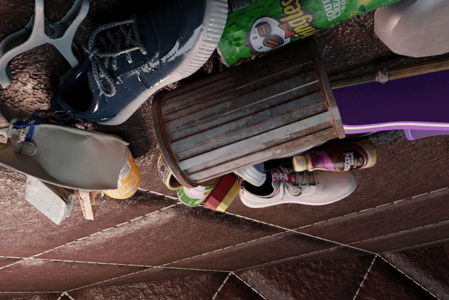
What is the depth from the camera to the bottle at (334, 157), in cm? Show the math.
Edge pixels: (292, 164), (376, 152)
Physical size across the view ≈ 17.8 cm
Apparent size = √((376 − 292)² + (164 − 152)²) = 85 px
Focal length ≈ 410 px
Depth = focal length × physical size ÷ apparent size = 410 × 17.8 ÷ 85 = 85.9 cm
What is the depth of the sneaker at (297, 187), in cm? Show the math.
Edge pixels: (240, 189), (357, 183)
Physical size across the view ≈ 26.0 cm
Apparent size = √((357 − 240)² + (189 − 183)²) = 117 px
Depth = focal length × physical size ÷ apparent size = 410 × 26.0 ÷ 117 = 91.1 cm
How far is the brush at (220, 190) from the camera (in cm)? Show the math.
Edge pixels: (236, 176), (211, 209)
Physical size across the view ≈ 8.9 cm
Apparent size = √((236 − 211)² + (209 − 176)²) = 41 px
Depth = focal length × physical size ÷ apparent size = 410 × 8.9 ÷ 41 = 89.0 cm
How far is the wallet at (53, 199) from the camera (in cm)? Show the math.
Edge pixels: (25, 193), (72, 208)
Physical size across the view ≈ 9.7 cm
Apparent size = √((72 − 25)² + (208 − 193)²) = 49 px
Depth = focal length × physical size ÷ apparent size = 410 × 9.7 ÷ 49 = 81.2 cm
